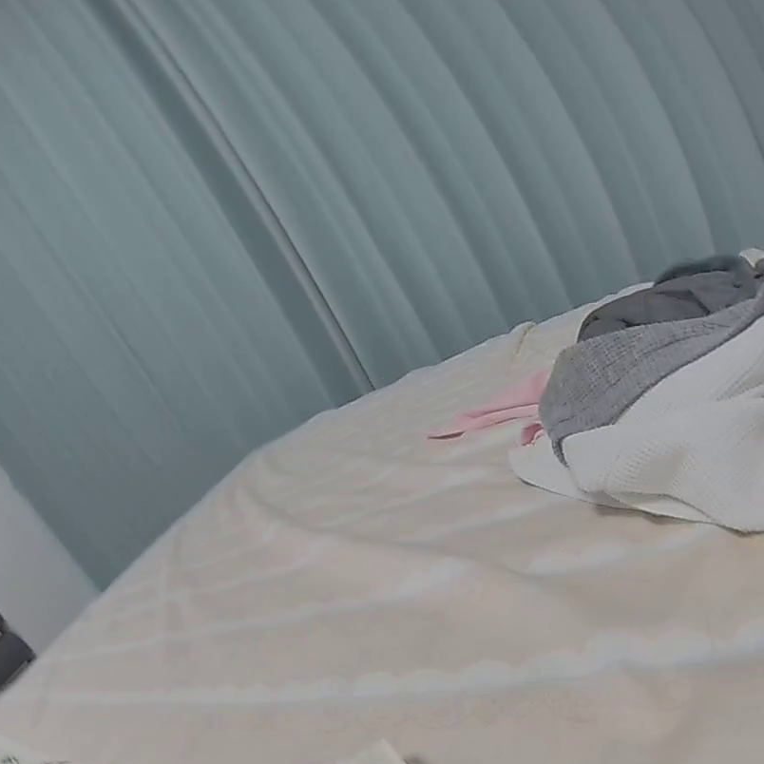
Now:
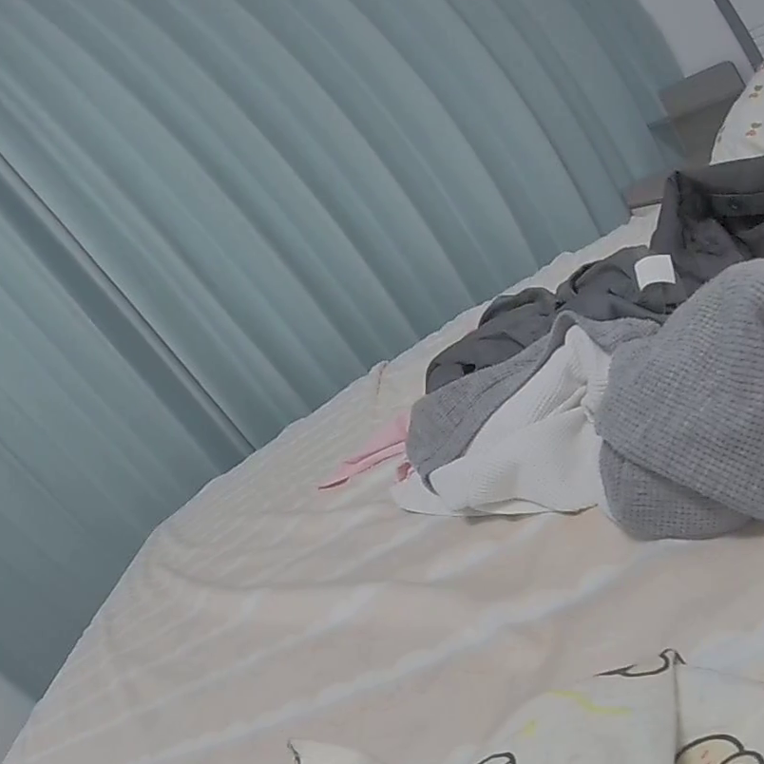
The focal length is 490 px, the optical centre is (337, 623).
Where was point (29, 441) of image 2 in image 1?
[148, 339]
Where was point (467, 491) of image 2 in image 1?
[608, 471]
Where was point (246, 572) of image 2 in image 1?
[325, 512]
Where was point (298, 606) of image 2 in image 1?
[368, 564]
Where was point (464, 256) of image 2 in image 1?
[639, 231]
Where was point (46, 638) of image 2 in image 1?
[129, 537]
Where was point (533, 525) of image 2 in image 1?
[685, 535]
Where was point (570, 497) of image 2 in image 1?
[745, 511]
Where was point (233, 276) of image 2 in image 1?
[386, 205]
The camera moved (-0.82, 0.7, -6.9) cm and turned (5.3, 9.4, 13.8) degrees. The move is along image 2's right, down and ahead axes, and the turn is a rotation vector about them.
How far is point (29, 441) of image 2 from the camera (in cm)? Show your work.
In image 1: (148, 339)
Lens distortion: too large to triangulate
Depth by eye ≈ 141.1 cm
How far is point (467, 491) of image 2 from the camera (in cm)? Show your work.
In image 1: (608, 471)
Lens distortion: too large to triangulate
Depth by eye ≈ 31.3 cm
